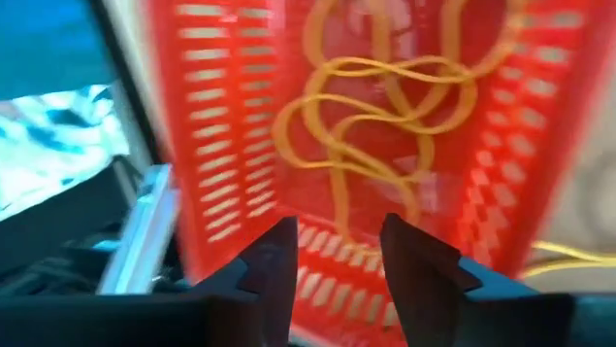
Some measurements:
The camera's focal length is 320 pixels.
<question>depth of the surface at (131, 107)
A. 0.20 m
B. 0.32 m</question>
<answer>A. 0.20 m</answer>
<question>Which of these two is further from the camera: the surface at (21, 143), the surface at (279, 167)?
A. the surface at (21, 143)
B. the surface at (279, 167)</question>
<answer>A. the surface at (21, 143)</answer>
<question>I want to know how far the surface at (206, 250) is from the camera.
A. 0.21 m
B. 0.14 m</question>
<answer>B. 0.14 m</answer>
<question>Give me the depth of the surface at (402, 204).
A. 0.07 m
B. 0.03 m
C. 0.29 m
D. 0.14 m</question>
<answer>D. 0.14 m</answer>
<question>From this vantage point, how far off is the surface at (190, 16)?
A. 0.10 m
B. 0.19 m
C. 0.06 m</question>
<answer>A. 0.10 m</answer>
